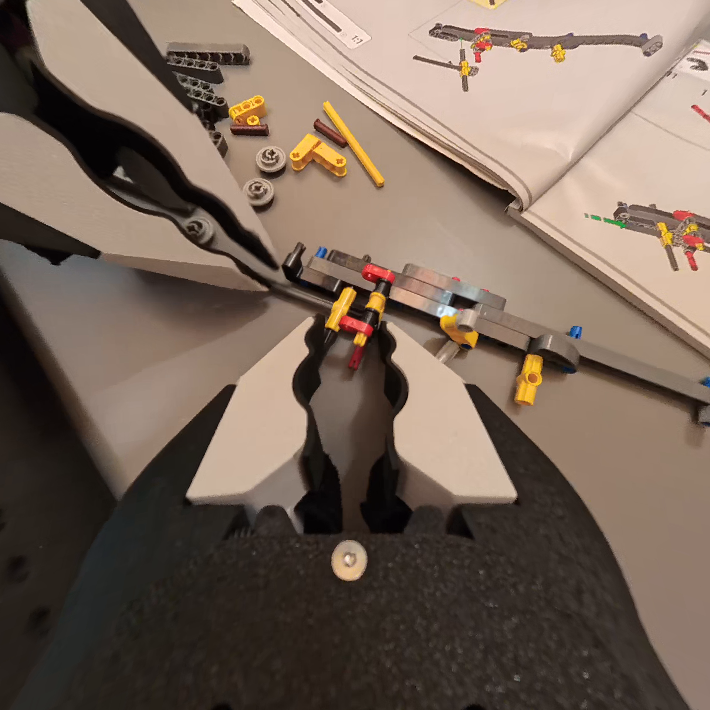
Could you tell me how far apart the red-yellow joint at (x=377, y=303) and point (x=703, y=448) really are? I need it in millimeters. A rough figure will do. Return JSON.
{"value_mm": 164}
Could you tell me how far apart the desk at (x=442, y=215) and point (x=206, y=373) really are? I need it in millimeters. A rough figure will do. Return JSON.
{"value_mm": 156}
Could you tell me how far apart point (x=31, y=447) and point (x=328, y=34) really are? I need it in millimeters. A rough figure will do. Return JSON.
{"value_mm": 303}
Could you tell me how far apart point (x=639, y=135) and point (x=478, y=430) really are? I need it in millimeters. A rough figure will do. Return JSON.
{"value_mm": 226}
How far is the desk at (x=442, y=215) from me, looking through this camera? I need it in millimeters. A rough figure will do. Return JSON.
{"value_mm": 172}
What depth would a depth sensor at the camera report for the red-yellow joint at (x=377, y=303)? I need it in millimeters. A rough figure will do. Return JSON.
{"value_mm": 133}
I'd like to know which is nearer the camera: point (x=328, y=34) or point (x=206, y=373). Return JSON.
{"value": "point (x=206, y=373)"}
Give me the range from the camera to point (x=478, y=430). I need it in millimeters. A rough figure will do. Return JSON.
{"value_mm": 78}
